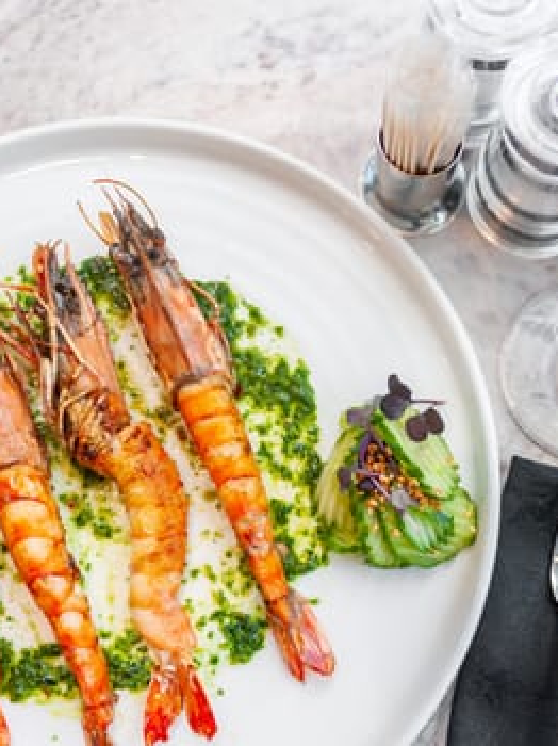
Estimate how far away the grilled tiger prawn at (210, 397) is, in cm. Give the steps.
Edge pixels: (110, 177), (329, 676)
Physical span ≈ 21.3 cm
Apparent span = √((329 − 110)² + (676 − 177)²) = 545 px
Focal length ≈ 1730 px
Depth = focal length × physical span ÷ apparent span = 1730 × 21.3 ÷ 545 = 67.6 cm
